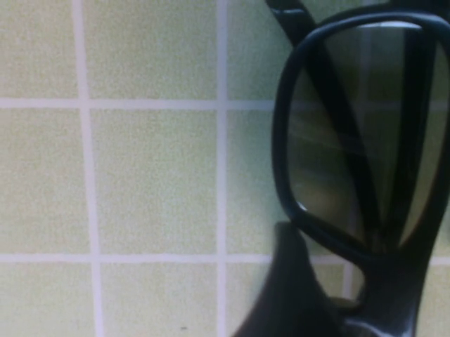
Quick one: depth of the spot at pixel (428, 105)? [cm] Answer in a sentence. From the lens, the spot at pixel (428, 105) is about 12.2 centimetres away.
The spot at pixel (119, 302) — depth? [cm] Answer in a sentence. Along the camera's viewing axis, the spot at pixel (119, 302) is 14.5 centimetres out.
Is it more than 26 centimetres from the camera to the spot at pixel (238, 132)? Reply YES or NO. NO
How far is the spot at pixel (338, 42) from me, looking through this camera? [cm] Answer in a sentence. Along the camera's viewing axis, the spot at pixel (338, 42) is 11.7 centimetres out.
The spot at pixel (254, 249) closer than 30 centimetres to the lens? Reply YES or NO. YES
